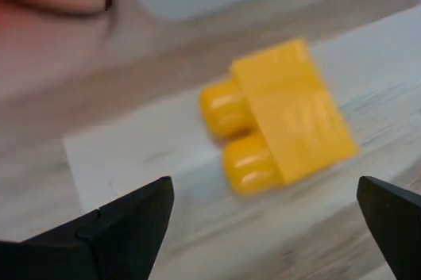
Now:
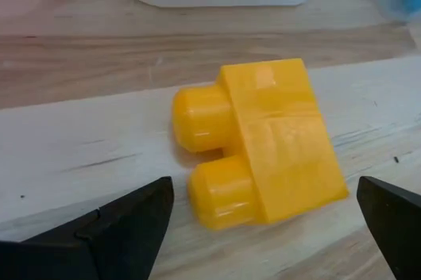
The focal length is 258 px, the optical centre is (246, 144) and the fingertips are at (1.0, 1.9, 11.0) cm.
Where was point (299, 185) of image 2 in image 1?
[309, 151]
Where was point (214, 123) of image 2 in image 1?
[234, 111]
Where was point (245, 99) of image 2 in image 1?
[255, 87]
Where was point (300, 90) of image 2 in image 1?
[302, 70]
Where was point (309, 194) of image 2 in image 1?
[319, 158]
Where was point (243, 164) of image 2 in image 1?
[261, 140]
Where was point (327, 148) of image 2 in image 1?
[332, 116]
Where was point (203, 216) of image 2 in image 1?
[234, 186]
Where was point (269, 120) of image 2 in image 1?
[277, 101]
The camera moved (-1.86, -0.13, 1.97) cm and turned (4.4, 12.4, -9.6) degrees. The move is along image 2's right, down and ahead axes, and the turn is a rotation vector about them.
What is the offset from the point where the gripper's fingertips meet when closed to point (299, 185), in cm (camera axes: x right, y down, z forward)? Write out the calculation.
Match in image 1: (309, 151)
Lens distortion: small
Without the rotation = (309, 151) rotated by (-4.4, -12.4, 9.6) degrees = (249, 176)
Parallax in x = 249 - 299 = -50 px
Pixels from centre = 249 - 246 = 3 px
Depth = (focal length * move right - pixels from centre * move ahead) / parallax = (258 * (-1.86) - 3 * 1.97) / (-50) = (-479.88 - 5.91) / (-50) = -485.79 / (-50) = 9.7 cm
Right of the camera = (x - centre x) * depth / focal length = (299 - 246) * 9.7 / 258 = 2.0 cm
Down from the camera = (y - centre y) * depth / focal length = (185 - 144) * 9.7 / 258 = 1.5 cm
From the fingertips = (right, down, depth) - fingertips = (2.0, 1.5, 9.7) - (1.0, 1.9, 11.0) = (1.0, -0.4, -1.3) cm
Would closing now pinch that exact spot? yes
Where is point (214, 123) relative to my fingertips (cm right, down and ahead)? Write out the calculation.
Match in image 1: (234, 111)
Lens distortion: small
Without the rotation = (234, 111) rotated by (-4.4, -12.4, 9.6) degrees = (181, 124)
Parallax in x = 181 - 214 = -33 px
Pixels from centre = 181 - 246 = -65 px
Depth = (focal length * move right - pixels from centre * move ahead) / parallax = (258 * (-1.86) - (-65) * 1.97) / (-33) = (-479.88 - (-128.05)) / (-33) = -351.83 / (-33) = 10.7 cm
Right of the camera = (x - centre x) * depth / focal length = (214 - 246) * 10.7 / 258 = -1.3 cm
Down from the camera = (y - centre y) * depth / focal length = (123 - 144) * 10.7 / 258 = -0.9 cm
From the fingertips = (right, down, depth) - fingertips = (-1.3, -0.9, 10.7) - (1.0, 1.9, 11.0) = (-2.3, -2.8, -0.3) cm
Would closing now pinch that exact spot? no
